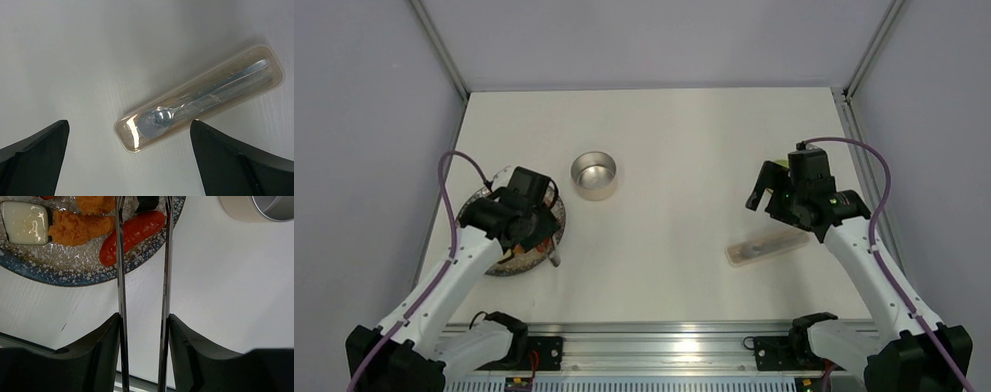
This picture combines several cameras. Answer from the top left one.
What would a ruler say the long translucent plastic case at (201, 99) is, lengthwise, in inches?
It measures roughly 8.1 inches.
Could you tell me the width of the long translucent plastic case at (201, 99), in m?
0.049 meters wide.
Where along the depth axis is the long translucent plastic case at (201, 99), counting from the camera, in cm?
Roughly 25.6 centimeters.
